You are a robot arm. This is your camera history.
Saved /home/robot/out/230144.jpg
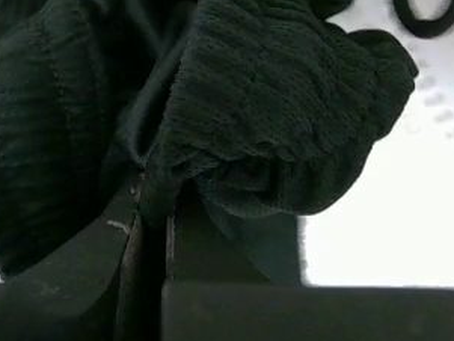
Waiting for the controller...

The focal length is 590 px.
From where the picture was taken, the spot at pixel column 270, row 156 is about 13.1 cm away.
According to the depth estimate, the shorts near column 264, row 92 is 12.6 cm from the camera.
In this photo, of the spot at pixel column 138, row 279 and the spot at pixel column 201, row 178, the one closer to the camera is the spot at pixel column 138, row 279.
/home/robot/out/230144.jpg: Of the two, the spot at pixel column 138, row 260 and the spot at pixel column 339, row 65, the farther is the spot at pixel column 339, row 65.
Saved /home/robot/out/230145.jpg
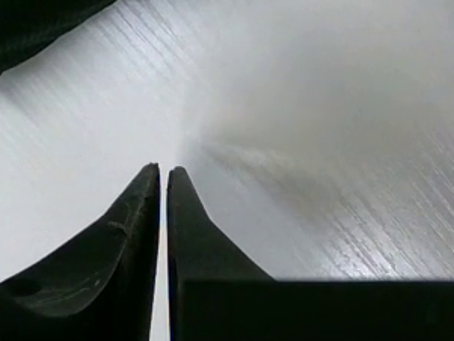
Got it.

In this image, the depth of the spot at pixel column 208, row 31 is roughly 14.7 cm.
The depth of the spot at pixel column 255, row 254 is 17.9 cm.
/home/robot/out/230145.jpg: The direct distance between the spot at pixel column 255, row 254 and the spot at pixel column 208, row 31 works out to 6.9 cm.
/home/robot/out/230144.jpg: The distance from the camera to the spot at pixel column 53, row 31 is 14.1 cm.
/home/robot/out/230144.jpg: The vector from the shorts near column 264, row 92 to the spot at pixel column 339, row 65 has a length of 2.5 cm.
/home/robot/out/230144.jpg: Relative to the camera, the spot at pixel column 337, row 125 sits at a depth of 13.9 cm.
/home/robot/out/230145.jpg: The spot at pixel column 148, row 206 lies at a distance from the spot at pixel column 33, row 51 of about 7.1 cm.
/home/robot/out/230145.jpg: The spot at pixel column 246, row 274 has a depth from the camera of 8.4 cm.
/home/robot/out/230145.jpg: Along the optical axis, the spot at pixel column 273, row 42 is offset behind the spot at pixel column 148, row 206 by 3.0 cm.
